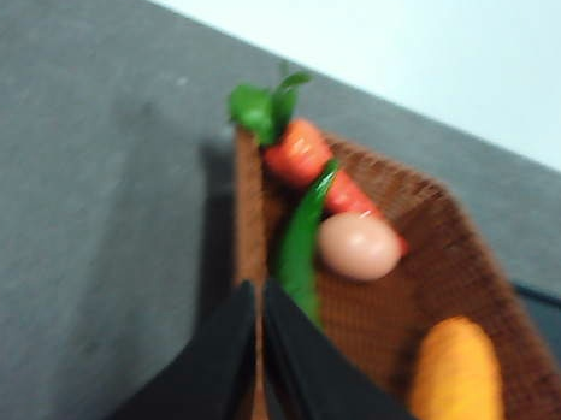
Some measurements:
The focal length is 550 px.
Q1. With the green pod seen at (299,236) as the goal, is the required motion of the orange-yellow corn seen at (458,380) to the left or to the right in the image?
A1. Left.

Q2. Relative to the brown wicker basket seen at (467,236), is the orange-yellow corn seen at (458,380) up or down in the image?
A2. Down.

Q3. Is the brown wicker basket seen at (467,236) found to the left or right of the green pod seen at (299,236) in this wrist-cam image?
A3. Right.

